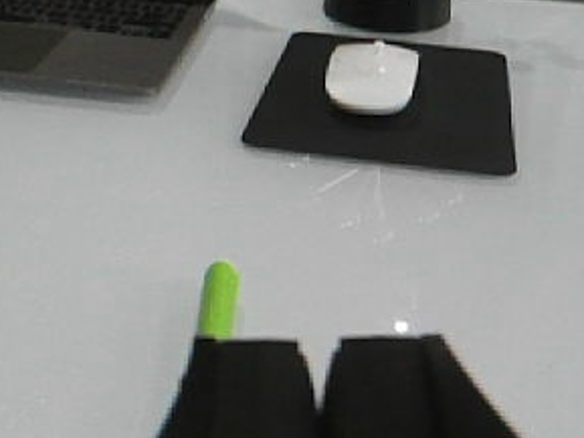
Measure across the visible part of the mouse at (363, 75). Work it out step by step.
Actual size ≈ 5.7 cm
Endpoints: (326, 69), (414, 84)
Size in pixels = √((414 − 326)² + (84 − 69)²) = 89 px
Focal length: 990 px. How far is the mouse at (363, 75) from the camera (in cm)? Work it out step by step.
Distance = focal length × actual size / size in pixels = 990 × 5.7 / 89 = 63.4 cm
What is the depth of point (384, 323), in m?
0.440
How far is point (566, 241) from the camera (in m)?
0.515
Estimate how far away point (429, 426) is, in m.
0.099
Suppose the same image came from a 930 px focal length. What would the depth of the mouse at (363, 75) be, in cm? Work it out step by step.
Distance = focal length × actual size / size in pixels = 930 × 5.7 / 89 = 59.6 cm
